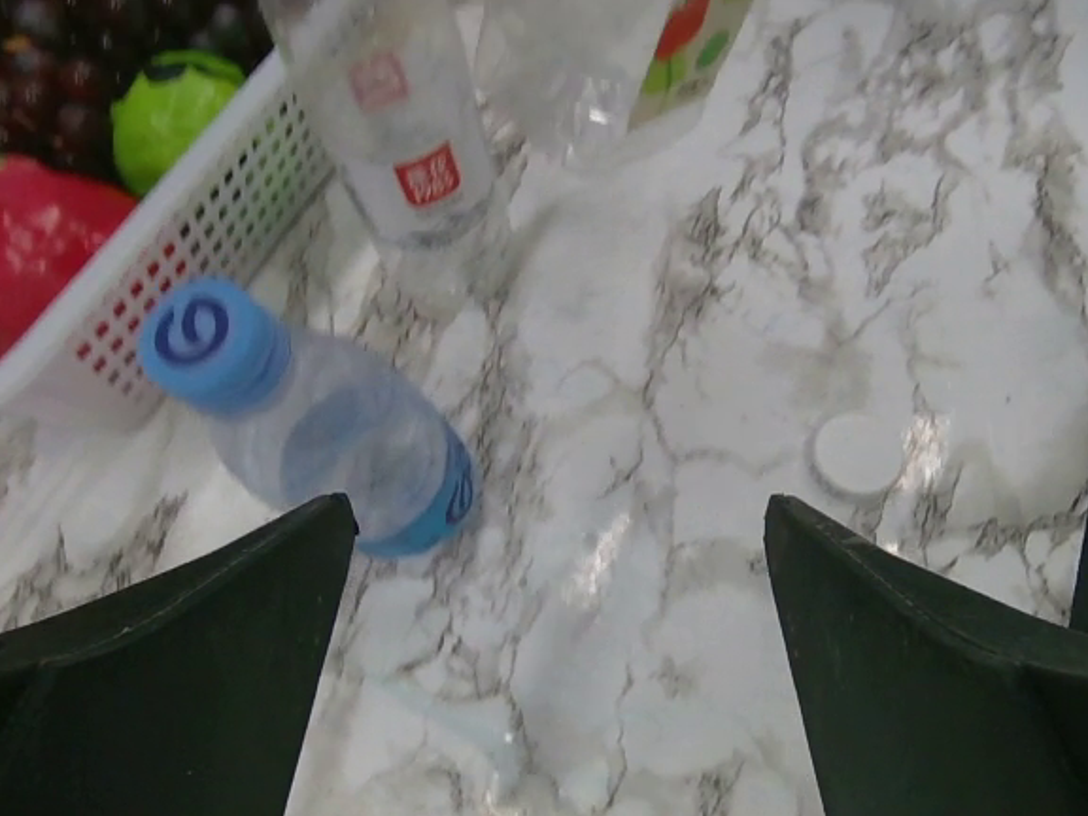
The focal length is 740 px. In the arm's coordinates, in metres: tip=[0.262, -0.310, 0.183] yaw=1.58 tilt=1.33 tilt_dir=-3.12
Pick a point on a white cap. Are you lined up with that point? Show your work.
White cap: pixel (856, 448)
Going straight down, the gripper lands at: (597, 651)
Offset right in the image ≈ 0.115 m
Offset up in the image ≈ 0.083 m
Image right, in the arm's axes = (cos(yaw), sin(yaw)) = (cos(1.58), sin(1.58)) = (-0.009, 1.000)
Image up, in the arm's axes = (-sin(yaw), cos(yaw)) = (-1.000, -0.009)
Move = offset right · image right + offset up · image up = 0.115 · (-0.009, 1.000) + 0.083 · (-1.000, -0.009) = (-0.084, 0.114) m
Target = tip + move = (0.262, -0.310) + (-0.084, 0.114) = (0.178, -0.196) m
Distance to move = √((-0.084)² + 0.114²) = 0.142 m
Lined up (within 0.02 m)? 0.142 ≥ 0.02, so no
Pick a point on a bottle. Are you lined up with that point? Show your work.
Bottle: pixel (310, 416)
Going straight down, the gripper lands at: (597, 651)
Offset right in the image ≈ -0.074 m
Offset up in the image ≈ 0.044 m
Image right, in the arm's axes = (cos(yaw), sin(yaw)) = (cos(1.58), sin(1.58)) = (-0.009, 1.000)
Image up, in the arm's axes = (-sin(yaw), cos(yaw)) = (-1.000, -0.009)
Move = offset right · image right + offset up · image up = -0.074 · (-0.009, 1.000) + 0.044 · (-1.000, -0.009) = (-0.043, -0.074) m
Target = tip + move = (0.262, -0.310) + (-0.043, -0.074) = (0.219, -0.384) m
Distance to move = √((-0.043)² + (-0.074)²) = 0.086 m
Lined up (within 0.02 m)? 0.086 ≥ 0.02, so no
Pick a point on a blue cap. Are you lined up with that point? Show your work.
Blue cap: pixel (214, 346)
Going straight down, the gripper lands at: (597, 651)
Offset right in the image ≈ -0.085 m
Offset up in the image ≈ 0.046 m
Image right, in the arm's axes = (cos(yaw), sin(yaw)) = (cos(1.58), sin(1.58)) = (-0.009, 1.000)
Image up, in the arm's axes = (-sin(yaw), cos(yaw)) = (-1.000, -0.009)
Move = offset right · image right + offset up · image up = -0.085 · (-0.009, 1.000) + 0.046 · (-1.000, -0.009) = (-0.045, -0.085) m
Target = tip + move = (0.262, -0.310) + (-0.045, -0.085) = (0.217, -0.395) m
Distance to move = √((-0.045)² + (-0.085)²) = 0.096 m
Lined up (within 0.02 m)? 0.096 ≥ 0.02, so no
